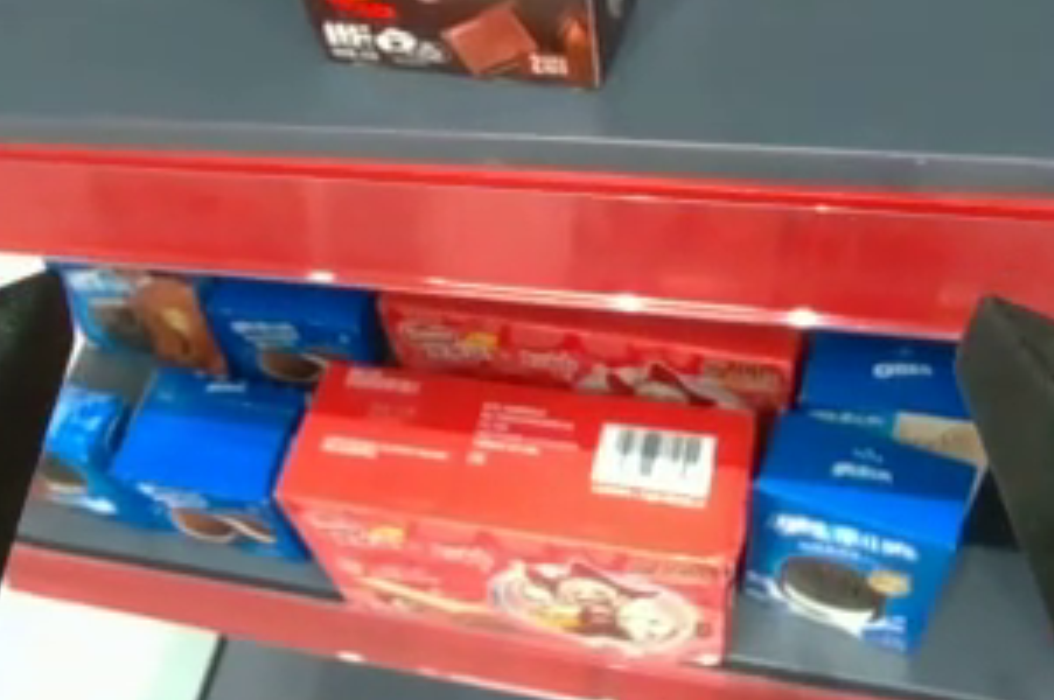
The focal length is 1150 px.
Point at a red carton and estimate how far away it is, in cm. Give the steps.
Pixel: (505, 509)
Opposite edges: (282, 484), (741, 541)
Size in the image = sqrt((741 - 282)**2 + (541 - 484)**2) = 463 px
True size ~ 23.7 cm
Depth = focal length * true size / size in the image = 1150 * 23.7 / 463 = 58.9 cm
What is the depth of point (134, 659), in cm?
130.7
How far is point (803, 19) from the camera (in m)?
0.33
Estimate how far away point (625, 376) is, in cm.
63.5
